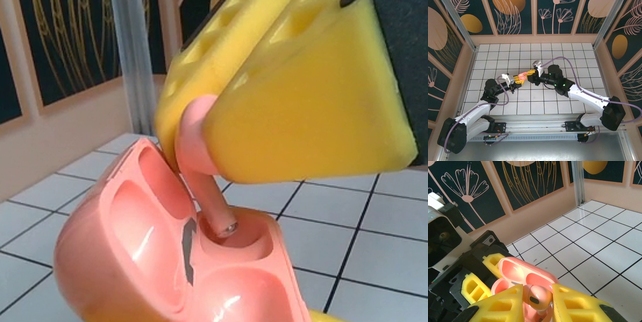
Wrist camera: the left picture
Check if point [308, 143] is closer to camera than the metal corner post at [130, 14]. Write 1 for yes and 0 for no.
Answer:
1
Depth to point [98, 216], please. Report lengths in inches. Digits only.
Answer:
2.5
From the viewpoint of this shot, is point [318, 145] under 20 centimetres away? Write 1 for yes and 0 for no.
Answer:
1
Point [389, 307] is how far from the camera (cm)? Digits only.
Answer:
43.2
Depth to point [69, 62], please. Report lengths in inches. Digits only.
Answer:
30.8
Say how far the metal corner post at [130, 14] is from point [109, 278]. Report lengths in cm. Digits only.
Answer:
87.1
